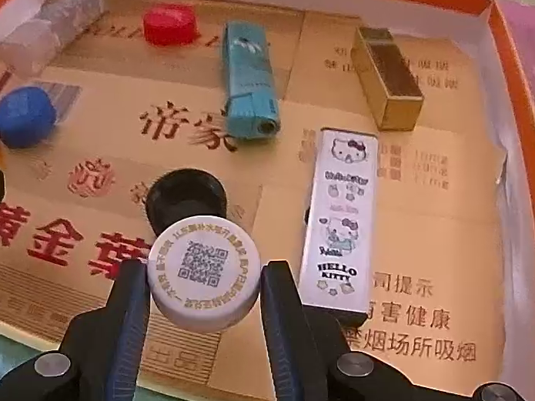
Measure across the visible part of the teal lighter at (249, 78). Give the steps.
Real size ~ 2.2 cm
Opposite edges: (224, 80), (272, 78)
Apparent size = sqrt((272 - 224)**2 + (80 - 78)**2) = 48 px
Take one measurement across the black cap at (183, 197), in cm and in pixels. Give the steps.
Real size ~ 3.0 cm
Opposite edges: (146, 207), (222, 187)
Apparent size = sqrt((222 - 146)**2 + (207 - 187)**2) = 79 px
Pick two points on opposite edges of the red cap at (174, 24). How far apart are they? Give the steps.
Real size ~ 3.0 cm
Opposite edges: (142, 24), (196, 24)
Apparent size = 196 - 142 = 54 px
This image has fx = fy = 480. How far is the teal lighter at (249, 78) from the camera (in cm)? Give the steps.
Distance = focal length * real size / apparent size = 480 * 2.2 / 48 = 22.0 cm
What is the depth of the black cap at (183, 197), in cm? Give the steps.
Distance = focal length * real size / apparent size = 480 * 3.0 / 79 = 18.2 cm
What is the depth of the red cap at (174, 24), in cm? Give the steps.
Distance = focal length * real size / apparent size = 480 * 3.0 / 54 = 26.7 cm
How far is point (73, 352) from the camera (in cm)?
8.1
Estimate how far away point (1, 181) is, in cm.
13.9
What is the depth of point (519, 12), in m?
0.282
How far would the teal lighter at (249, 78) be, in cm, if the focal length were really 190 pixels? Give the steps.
Distance = focal length * real size / apparent size = 190 * 2.2 / 48 = 8.7 cm
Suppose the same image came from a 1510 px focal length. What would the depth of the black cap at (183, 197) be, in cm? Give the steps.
Distance = focal length * real size / apparent size = 1510 * 3.0 / 79 = 57.3 cm
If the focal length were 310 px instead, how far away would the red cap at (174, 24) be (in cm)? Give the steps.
Distance = focal length * real size / apparent size = 310 * 3.0 / 54 = 17.2 cm
